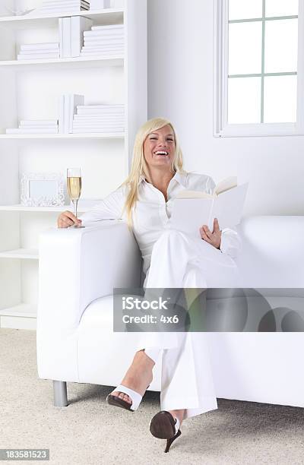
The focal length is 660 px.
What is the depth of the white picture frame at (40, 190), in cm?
386.1
